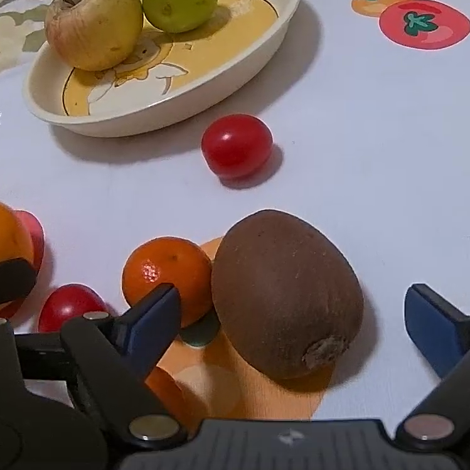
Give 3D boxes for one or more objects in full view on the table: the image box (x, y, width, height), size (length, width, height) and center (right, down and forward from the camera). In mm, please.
1. red cherry tomato: [201, 114, 72, 65]; [33, 22, 25]; [2, -39, 221] mm

